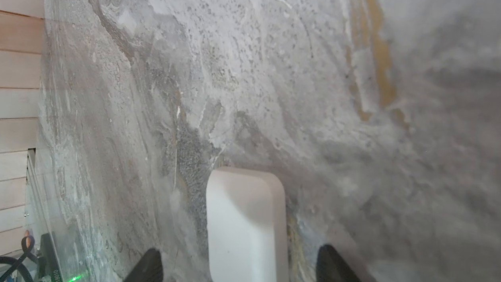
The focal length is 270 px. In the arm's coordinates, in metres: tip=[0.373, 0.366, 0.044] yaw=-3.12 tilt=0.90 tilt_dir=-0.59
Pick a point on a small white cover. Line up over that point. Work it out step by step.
Small white cover: at (244, 232)
Spot straight below the gripper: (264, 245)
Offset right in the image: about -0.010 m
Offset up in the image: about 0.002 m
Image right, in the arm's axes = (cos(yaw), sin(yaw)) = (cos(-3.12), sin(-3.12)) = (-1.000, -0.022)
Image up, in the arm's axes = (-sin(yaw), cos(yaw)) = (0.022, -1.000)
Move = offset right * image right + offset up * image up = -0.010 * (-1.000, -0.022) + 0.002 * (0.022, -1.000) = (0.010, -0.002) m
Goal = tip + move = (0.373, 0.366) + (0.010, -0.002) = (0.383, 0.364) m
Distance to move = sqrt(0.010^2 + (-0.002)^2) = 0.010 m
Already lined up (within 0.02 m)? 0.010 < 0.02, so yes
